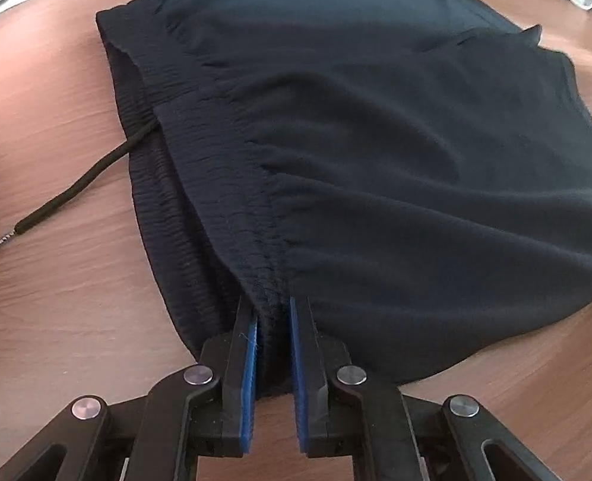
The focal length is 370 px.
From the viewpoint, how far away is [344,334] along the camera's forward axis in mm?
125

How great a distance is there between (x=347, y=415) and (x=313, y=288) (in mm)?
64

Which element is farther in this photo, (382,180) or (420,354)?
(382,180)

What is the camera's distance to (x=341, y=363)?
84mm

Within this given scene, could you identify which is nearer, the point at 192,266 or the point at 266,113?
the point at 192,266

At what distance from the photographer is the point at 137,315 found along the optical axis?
13.0 cm

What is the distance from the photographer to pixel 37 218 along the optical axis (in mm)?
139

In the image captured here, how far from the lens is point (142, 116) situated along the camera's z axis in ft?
0.516

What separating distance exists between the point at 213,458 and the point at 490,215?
0.506ft

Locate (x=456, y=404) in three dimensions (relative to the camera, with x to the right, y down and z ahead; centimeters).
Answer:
(3.5, 3.6, 6.8)

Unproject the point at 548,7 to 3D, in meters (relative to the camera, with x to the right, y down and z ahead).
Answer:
(0.330, -0.285, 0.307)

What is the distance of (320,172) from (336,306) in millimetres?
55

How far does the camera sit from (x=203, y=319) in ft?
0.411

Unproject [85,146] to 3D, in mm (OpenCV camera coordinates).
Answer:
(-107, -46, 159)

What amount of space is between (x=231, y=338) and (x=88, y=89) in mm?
175

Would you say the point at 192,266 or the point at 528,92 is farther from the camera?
the point at 528,92

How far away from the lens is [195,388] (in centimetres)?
7.2

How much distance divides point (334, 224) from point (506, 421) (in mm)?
116

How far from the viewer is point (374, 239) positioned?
14.0 cm

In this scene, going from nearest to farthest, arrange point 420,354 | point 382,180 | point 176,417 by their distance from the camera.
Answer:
1. point 176,417
2. point 420,354
3. point 382,180

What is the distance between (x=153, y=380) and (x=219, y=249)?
5.6cm

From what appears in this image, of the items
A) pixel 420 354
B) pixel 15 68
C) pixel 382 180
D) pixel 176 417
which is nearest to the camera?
pixel 176 417

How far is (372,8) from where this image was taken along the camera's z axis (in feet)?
0.670
